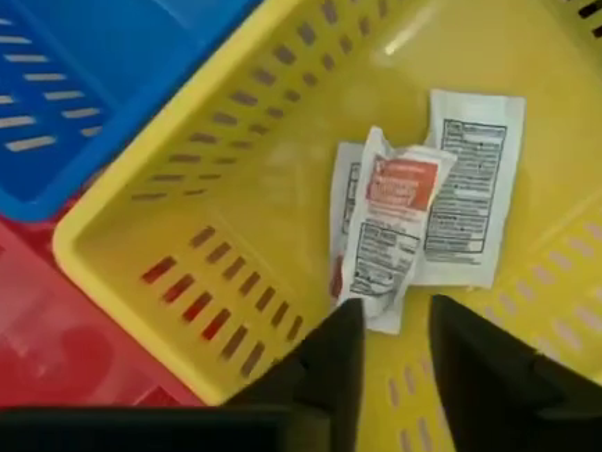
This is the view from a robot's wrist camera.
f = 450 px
1. What is the current distance between the fingertips and the yellow tray at <601, 304>?
Roughly 57 mm.
